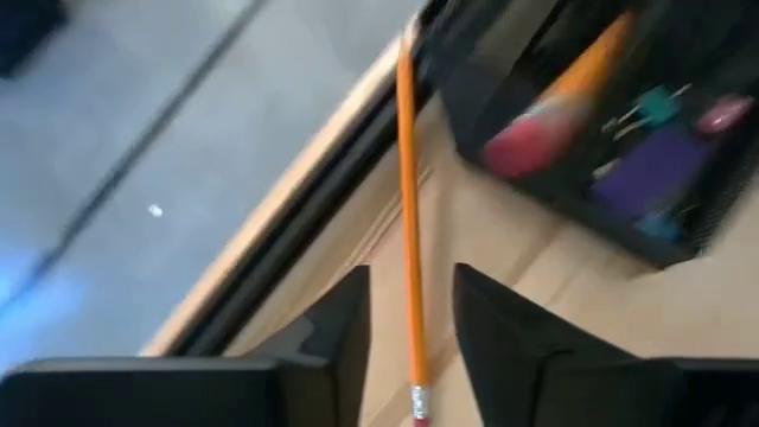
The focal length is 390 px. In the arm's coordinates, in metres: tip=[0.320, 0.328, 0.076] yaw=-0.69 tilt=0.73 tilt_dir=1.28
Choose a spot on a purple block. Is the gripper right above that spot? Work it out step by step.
Purple block: at (664, 167)
Going straight down, the gripper lands at: (460, 306)
Error right in the image ≈ 0.090 m
Error up in the image ≈ 0.053 m
Image right, in the arm's axes = (cos(yaw), sin(yaw)) = (cos(-0.69), sin(-0.69)) = (0.771, -0.637)
Image up, in the arm's axes = (-sin(yaw), cos(yaw)) = (0.637, 0.771)
Move = error right × image right + error up × image up = 0.090 × (0.771, -0.637) + 0.053 × (0.637, 0.771) = (0.103, -0.016) m
New position = tip + move = (0.320, 0.328) + (0.103, -0.016) = (0.423, 0.312) m
Distance to move = √(0.103² + (-0.016)²) = 0.104 m
Lined up (within 0.02 m)? 0.104 ≥ 0.02, so no
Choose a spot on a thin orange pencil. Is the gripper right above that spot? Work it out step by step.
Thin orange pencil: at (409, 239)
Going straight down, the gripper lands at: (460, 306)
Error right in the image ≈ -0.020 m
Error up in the image ≈ 0.032 m
Image right, in the arm's axes = (cos(yaw), sin(yaw)) = (cos(-0.69), sin(-0.69)) = (0.771, -0.637)
Image up, in the arm's axes = (-sin(yaw), cos(yaw)) = (0.637, 0.771)
Move = error right × image right + error up × image up = -0.020 × (0.771, -0.637) + 0.032 × (0.637, 0.771) = (0.005, 0.037) m
New position = tip + move = (0.320, 0.328) + (0.005, 0.037) = (0.325, 0.365) m
Distance to move = √(0.005² + 0.037²) = 0.037 m
Lined up (within 0.02 m)? 0.037 ≥ 0.02, so no
